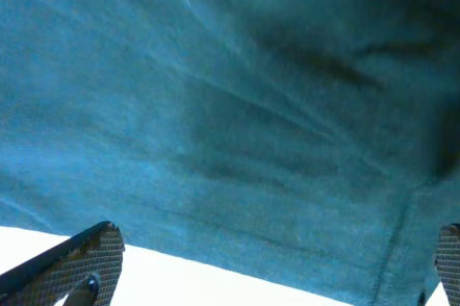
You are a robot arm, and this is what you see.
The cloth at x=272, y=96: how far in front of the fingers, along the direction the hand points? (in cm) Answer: 5.4
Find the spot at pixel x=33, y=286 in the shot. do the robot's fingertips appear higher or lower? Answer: Higher
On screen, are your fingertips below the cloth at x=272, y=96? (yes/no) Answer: Yes
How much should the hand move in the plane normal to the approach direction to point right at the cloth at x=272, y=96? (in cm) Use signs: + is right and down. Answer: -0.3, -2.3
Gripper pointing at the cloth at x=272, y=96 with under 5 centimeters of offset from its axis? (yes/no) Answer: Yes
